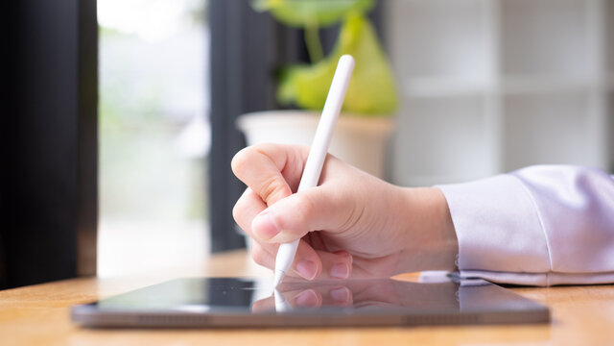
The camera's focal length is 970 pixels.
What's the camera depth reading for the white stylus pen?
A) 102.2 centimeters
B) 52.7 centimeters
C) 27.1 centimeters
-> B)
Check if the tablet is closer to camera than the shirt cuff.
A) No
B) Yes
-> B)
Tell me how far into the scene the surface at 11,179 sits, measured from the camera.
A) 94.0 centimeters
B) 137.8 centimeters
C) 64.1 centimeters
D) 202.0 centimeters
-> C)
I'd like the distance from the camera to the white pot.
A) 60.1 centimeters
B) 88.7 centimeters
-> B)
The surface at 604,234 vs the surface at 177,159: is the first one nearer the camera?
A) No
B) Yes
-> B)
